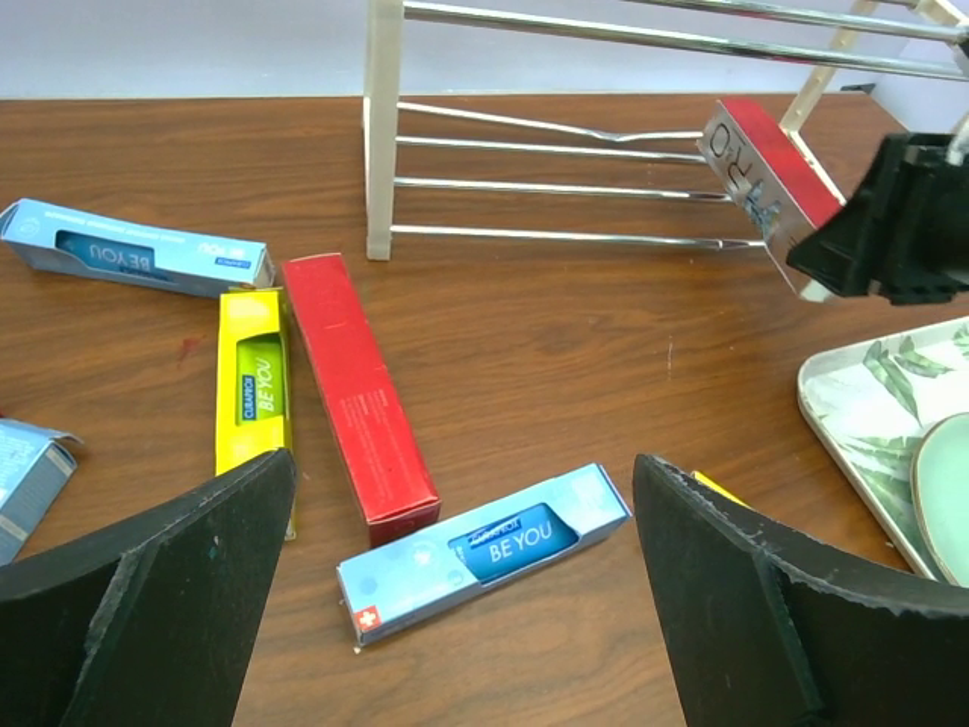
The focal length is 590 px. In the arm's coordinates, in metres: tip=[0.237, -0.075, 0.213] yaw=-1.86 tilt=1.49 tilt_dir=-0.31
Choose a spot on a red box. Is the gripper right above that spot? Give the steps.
Red box: at (398, 499)
Going straight down, the gripper lands at: (416, 645)
Offset right in the picture ~ -0.015 m
Offset up in the picture ~ 0.061 m
Picture right, in the arm's axes = (cos(yaw), sin(yaw)) = (cos(-1.86), sin(-1.86)) = (-0.285, -0.958)
Picture up, in the arm's axes = (-sin(yaw), cos(yaw)) = (0.958, -0.285)
Move = offset right * picture right + offset up * picture up = -0.015 * (-0.285, -0.958) + 0.061 * (0.958, -0.285) = (0.063, -0.003) m
Target = tip + move = (0.237, -0.075) + (0.063, -0.003) = (0.300, -0.078) m
Length of the move = sqrt(0.063**2 + (-0.003)**2) = 0.063 m
Lined up (within 0.02 m)? 0.063 >= 0.02, so no
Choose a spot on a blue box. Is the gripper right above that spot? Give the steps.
Blue box: at (398, 583)
Going straight down, the gripper lands at: (416, 645)
Offset right in the picture ~ -0.012 m
Offset up in the picture ~ 0.023 m
Picture right, in the arm's axes = (cos(yaw), sin(yaw)) = (cos(-1.86), sin(-1.86)) = (-0.285, -0.958)
Picture up, in the arm's axes = (-sin(yaw), cos(yaw)) = (0.958, -0.285)
Move = offset right * picture right + offset up * picture up = -0.012 * (-0.285, -0.958) + 0.023 * (0.958, -0.285) = (0.025, 0.005) m
Target = tip + move = (0.237, -0.075) + (0.025, 0.005) = (0.262, -0.070) m
Length of the move = sqrt(0.025**2 + 0.005**2) = 0.025 m
Lined up (within 0.02 m)? 0.025 >= 0.02, so no
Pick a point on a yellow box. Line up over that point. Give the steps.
Yellow box: at (253, 424)
Going straight down, the gripper lands at: (416, 645)
Offset right in the picture ~ -0.100 m
Offset up in the picture ~ 0.105 m
Picture right, in the arm's axes = (cos(yaw), sin(yaw)) = (cos(-1.86), sin(-1.86)) = (-0.285, -0.958)
Picture up, in the arm's axes = (-sin(yaw), cos(yaw)) = (0.958, -0.285)
Move = offset right * picture right + offset up * picture up = -0.100 * (-0.285, -0.958) + 0.105 * (0.958, -0.285) = (0.129, 0.066) m
Target = tip + move = (0.237, -0.075) + (0.129, 0.066) = (0.366, -0.009) m
Length of the move = sqrt(0.129**2 + 0.066**2) = 0.145 m
Already lined up (within 0.02 m)? 0.145 >= 0.02, so no
